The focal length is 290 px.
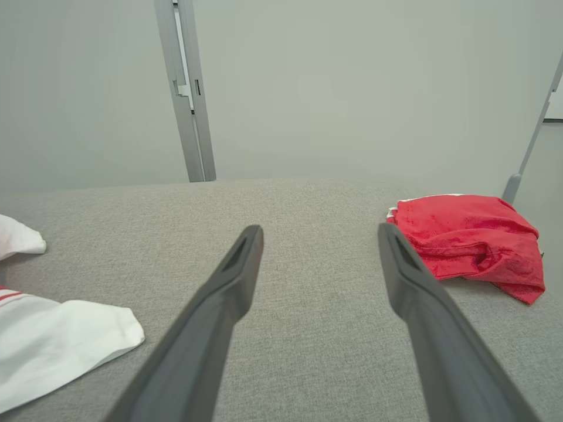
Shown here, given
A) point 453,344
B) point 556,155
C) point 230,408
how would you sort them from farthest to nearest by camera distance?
point 556,155
point 230,408
point 453,344

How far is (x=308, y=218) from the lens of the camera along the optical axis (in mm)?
381

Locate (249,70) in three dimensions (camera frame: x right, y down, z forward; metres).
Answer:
(-0.071, -0.311, 0.643)

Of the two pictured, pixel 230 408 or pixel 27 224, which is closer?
pixel 230 408

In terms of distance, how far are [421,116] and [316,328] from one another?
691mm

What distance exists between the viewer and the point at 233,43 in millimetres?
613

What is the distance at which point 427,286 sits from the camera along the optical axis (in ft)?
0.248

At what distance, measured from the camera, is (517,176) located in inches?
34.04

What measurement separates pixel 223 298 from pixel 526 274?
0.311 meters

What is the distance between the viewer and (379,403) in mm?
195

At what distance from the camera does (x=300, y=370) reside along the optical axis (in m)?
0.215

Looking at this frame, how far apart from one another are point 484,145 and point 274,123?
62.6 cm

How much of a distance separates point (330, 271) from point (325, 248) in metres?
0.036

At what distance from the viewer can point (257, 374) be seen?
213mm

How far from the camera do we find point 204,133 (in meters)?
0.702

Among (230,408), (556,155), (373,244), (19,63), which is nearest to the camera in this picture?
(230,408)

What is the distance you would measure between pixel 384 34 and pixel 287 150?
34.8 centimetres

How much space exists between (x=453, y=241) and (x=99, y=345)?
0.325 meters

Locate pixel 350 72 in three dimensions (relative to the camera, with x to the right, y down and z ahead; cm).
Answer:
(16.1, -32.5, 65.9)

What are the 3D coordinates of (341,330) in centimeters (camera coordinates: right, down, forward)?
(5.0, 10.1, 24.1)

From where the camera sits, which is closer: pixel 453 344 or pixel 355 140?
pixel 453 344

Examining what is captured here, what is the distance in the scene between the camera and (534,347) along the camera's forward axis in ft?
0.737

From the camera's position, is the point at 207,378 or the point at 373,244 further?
the point at 373,244
